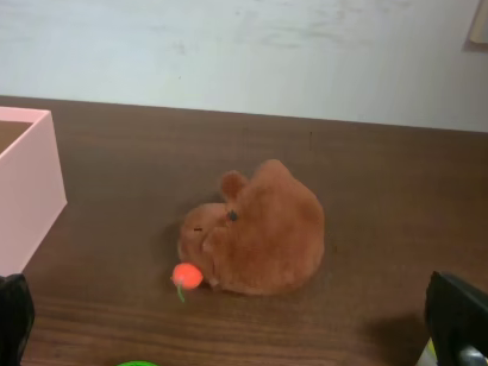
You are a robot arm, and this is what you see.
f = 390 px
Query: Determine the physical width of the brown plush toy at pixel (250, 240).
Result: Around 0.102 metres.
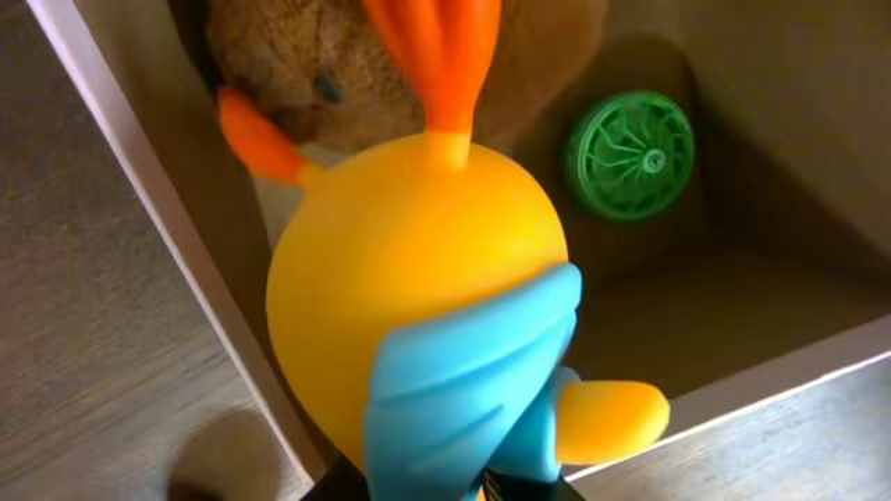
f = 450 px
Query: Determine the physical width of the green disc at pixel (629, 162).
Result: Around 0.052 metres.
